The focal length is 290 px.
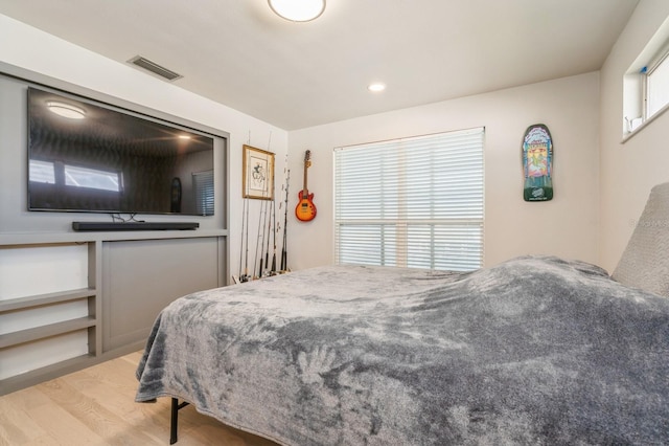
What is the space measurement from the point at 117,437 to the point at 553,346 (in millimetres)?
1926

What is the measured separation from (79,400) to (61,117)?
6.35 ft

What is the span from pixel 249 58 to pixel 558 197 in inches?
118

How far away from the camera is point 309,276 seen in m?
2.02

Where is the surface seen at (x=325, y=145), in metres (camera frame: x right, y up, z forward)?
(-0.12, 1.08, 3.96)

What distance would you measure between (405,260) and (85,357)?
307cm

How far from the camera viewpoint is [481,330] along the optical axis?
85 centimetres

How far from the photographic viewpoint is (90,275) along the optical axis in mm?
2273

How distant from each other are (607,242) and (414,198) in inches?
67.3

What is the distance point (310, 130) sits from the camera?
4.07 metres

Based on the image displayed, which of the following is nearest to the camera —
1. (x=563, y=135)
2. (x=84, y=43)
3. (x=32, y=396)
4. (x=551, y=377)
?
(x=551, y=377)

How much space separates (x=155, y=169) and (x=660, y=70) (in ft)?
12.3

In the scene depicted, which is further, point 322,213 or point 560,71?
point 322,213

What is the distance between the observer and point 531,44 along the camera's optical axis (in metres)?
2.13

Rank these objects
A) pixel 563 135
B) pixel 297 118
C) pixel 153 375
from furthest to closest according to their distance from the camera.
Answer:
pixel 297 118, pixel 563 135, pixel 153 375

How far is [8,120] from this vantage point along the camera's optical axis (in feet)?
6.22

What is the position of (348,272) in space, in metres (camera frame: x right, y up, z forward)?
(0.11, -0.38, 2.20)

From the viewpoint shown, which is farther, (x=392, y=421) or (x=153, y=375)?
(x=153, y=375)

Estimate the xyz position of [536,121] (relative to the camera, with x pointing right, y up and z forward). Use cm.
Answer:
(193, 96, 273)

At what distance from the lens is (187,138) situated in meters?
2.93

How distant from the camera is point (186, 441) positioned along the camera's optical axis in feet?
4.57

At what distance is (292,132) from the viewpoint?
4223 mm

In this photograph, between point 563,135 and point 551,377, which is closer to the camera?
point 551,377
